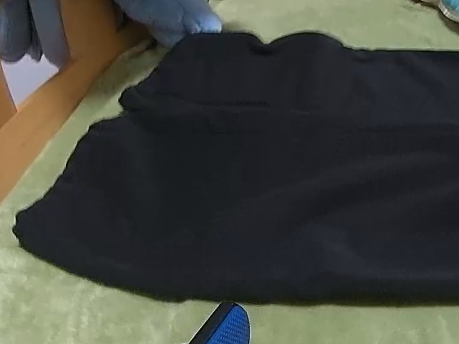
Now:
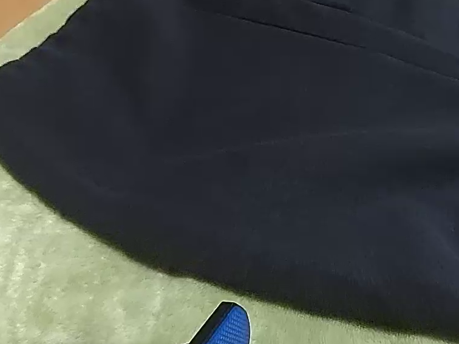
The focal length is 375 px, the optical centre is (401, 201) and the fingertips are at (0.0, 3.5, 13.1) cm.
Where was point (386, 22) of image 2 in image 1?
[289, 104]
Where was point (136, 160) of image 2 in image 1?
[144, 244]
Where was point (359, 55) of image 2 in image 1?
[271, 139]
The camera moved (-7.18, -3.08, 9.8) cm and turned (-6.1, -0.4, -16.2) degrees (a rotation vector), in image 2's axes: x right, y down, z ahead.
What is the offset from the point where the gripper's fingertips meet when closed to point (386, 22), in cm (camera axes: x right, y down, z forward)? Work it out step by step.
Same point in image 1: (289, 104)
Lens distortion: too large to triangulate
Estimated depth ≈ 30.1 cm
Right of the camera ≈ -1.3 cm
Down from the camera ≈ -15.8 cm
Offset = (right, down, depth) − fingertips = (-1.3, -15.8, 30.1) − (0.0, 3.5, 13.1) = (-1.3, -19.3, 17.0) cm
Is that point where the fingertips would close? no
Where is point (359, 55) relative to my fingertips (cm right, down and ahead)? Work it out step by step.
Same point in image 1: (271, 139)
Lens distortion: too large to triangulate
Estimated depth ≈ 25.0 cm
Right of the camera ≈ -2.9 cm
Down from the camera ≈ -10.4 cm
Offset = (right, down, depth) − fingertips = (-2.9, -10.4, 25.0) − (0.0, 3.5, 13.1) = (-2.9, -13.9, 11.9) cm
Is that point where the fingertips would close? no
